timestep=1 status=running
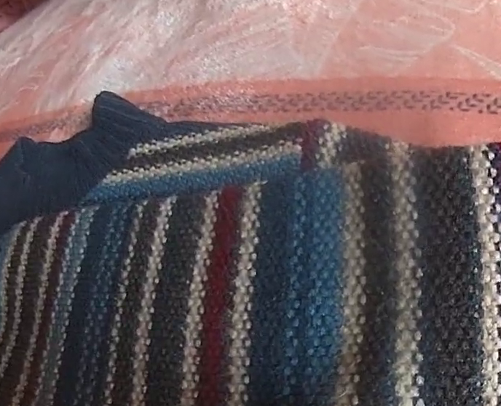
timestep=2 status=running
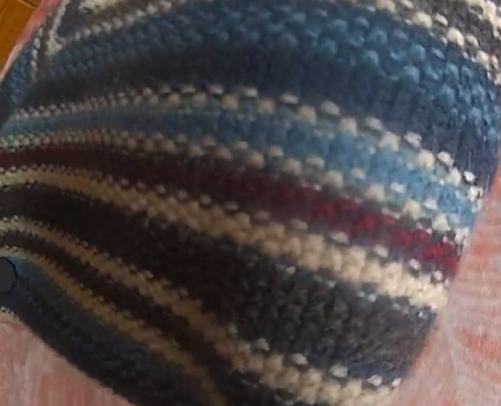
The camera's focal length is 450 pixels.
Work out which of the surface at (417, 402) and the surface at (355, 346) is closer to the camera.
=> the surface at (355, 346)
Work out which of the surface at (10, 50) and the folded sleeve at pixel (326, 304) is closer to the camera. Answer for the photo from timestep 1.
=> the folded sleeve at pixel (326, 304)
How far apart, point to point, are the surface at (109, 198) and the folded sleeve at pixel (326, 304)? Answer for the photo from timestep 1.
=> 151 mm
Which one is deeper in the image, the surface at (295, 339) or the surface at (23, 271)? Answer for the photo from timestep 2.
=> the surface at (23, 271)
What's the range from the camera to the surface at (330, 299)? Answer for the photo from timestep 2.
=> 83 mm
